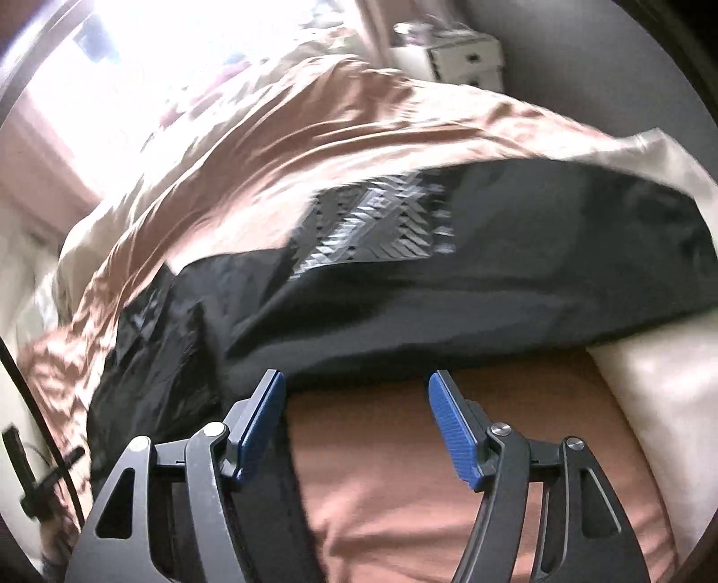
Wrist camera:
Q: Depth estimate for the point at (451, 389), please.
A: About 9.1 cm.
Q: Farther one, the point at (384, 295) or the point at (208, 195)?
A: The point at (208, 195).
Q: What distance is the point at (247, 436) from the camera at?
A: About 7.2 cm.
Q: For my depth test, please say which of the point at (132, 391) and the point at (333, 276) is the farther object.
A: The point at (132, 391).
